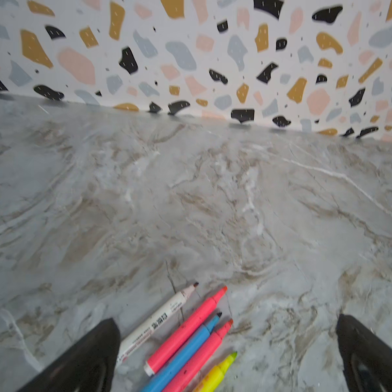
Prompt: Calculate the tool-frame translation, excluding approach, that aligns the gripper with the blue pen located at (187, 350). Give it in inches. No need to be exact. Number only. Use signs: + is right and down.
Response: (-2, 6)

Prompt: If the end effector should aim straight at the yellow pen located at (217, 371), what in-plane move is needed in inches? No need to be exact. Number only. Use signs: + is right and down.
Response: (0, 7)

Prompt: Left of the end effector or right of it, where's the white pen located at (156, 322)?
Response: left

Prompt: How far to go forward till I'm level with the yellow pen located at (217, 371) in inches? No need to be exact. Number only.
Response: 3

